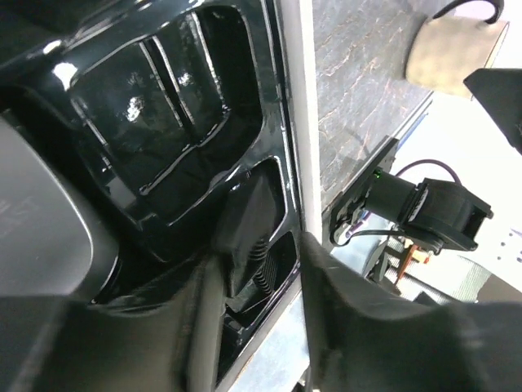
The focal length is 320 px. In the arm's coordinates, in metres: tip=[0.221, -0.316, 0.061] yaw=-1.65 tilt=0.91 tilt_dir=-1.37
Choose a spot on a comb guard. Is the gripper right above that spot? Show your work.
Comb guard: at (248, 213)
Spot straight below the gripper: (237, 222)
Offset right in the picture ≈ -0.017 m, ignoring height (the point only appears right of the landing spot because of the viewpoint)
Offset up in the picture ≈ 0.031 m
Picture right, in the arm's axes = (cos(yaw), sin(yaw)) = (cos(-1.65), sin(-1.65)) = (-0.079, -0.997)
Picture up, in the arm's axes = (-sin(yaw), cos(yaw)) = (0.997, -0.079)
Move = offset right * picture right + offset up * picture up = -0.017 * (-0.079, -0.997) + 0.031 * (0.997, -0.079) = (0.032, 0.015) m
Target = tip + move = (0.221, -0.316) + (0.032, 0.015) = (0.253, -0.301) m
Length of the move = sqrt(0.032^2 + 0.015^2) = 0.035 m
Lined up (within 0.02 m)? 0.035 >= 0.02, so no
